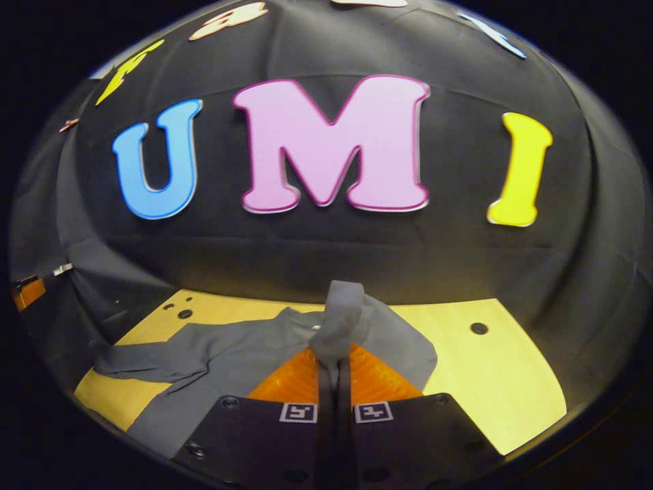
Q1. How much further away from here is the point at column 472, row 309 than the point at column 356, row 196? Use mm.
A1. Approximately 107mm.

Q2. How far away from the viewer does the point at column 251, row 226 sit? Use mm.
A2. It's 442mm away.

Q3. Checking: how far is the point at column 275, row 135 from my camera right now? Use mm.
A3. About 343mm.

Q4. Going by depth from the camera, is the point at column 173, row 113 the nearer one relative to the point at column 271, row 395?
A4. No

